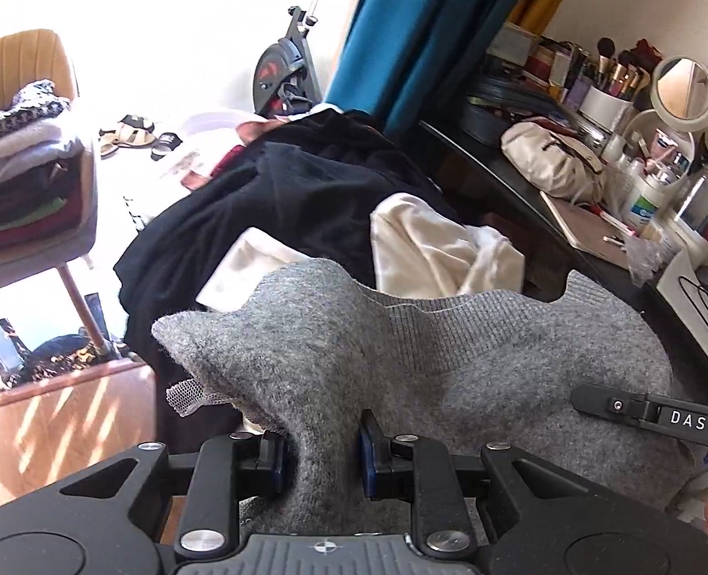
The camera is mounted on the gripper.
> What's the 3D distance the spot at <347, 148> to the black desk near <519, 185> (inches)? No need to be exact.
13
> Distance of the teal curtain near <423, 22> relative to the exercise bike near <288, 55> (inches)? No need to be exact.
48
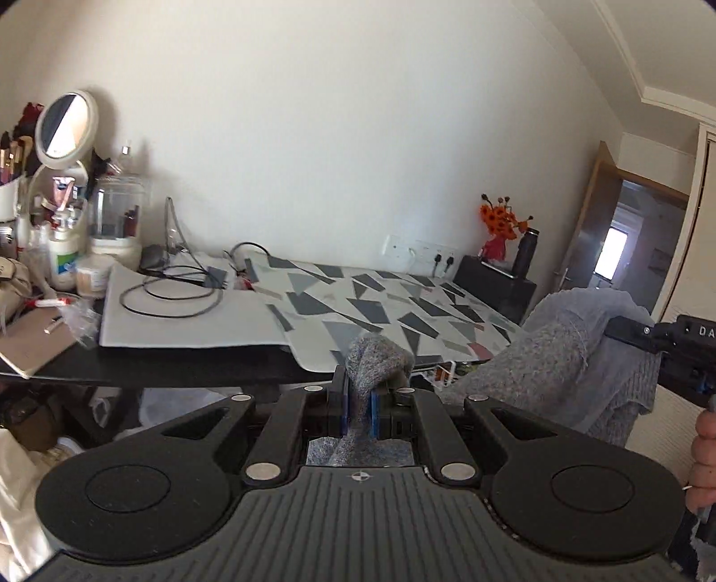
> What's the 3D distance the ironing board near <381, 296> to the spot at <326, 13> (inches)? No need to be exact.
38
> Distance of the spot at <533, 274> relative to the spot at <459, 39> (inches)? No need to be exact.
62
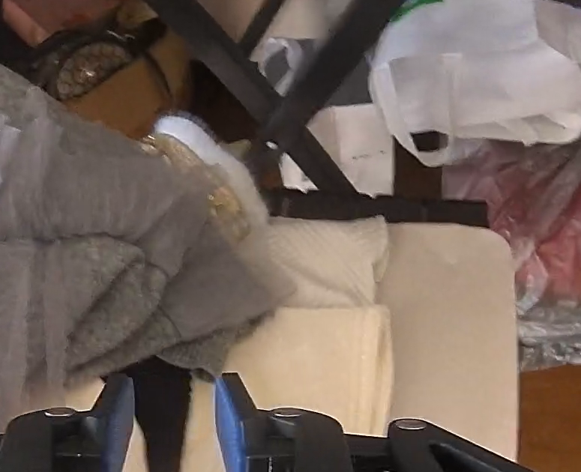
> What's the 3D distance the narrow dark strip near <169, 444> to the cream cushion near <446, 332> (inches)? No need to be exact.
8
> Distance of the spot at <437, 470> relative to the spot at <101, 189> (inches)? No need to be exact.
10
